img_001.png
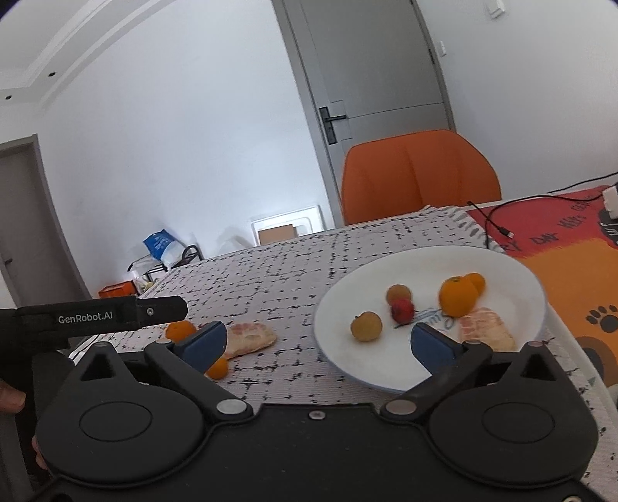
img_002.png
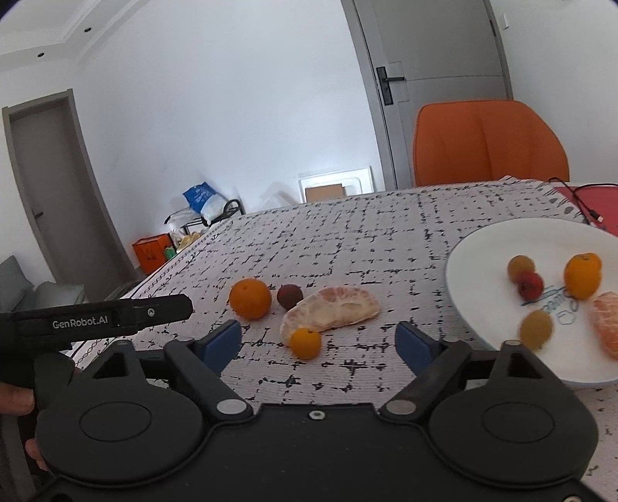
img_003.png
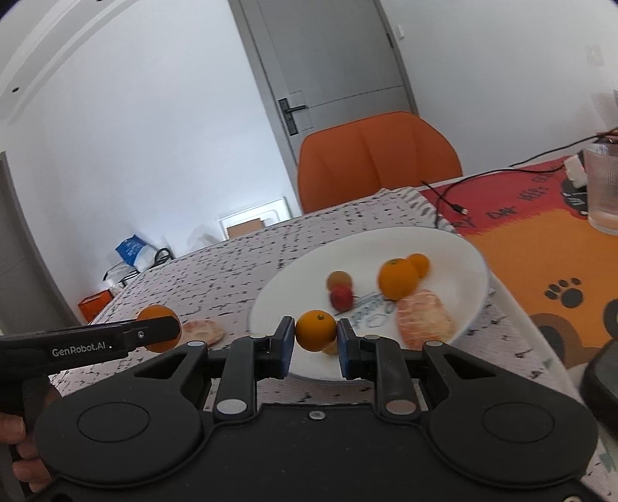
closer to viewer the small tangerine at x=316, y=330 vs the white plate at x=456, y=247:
small tangerine
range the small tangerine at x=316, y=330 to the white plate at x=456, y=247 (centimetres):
18
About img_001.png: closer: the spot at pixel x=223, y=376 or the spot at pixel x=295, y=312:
spot at pixel x=223, y=376
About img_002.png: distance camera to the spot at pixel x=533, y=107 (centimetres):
101
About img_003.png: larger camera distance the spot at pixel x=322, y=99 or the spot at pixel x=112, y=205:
spot at pixel x=112, y=205
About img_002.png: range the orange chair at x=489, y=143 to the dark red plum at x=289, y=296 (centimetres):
72
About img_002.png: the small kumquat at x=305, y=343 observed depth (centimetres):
21
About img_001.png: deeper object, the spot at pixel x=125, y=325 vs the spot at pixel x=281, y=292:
spot at pixel x=281, y=292
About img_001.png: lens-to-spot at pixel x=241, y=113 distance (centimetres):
162
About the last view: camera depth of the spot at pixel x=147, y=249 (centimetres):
180
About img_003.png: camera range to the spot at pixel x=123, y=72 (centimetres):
135
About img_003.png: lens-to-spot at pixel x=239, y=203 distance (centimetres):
180
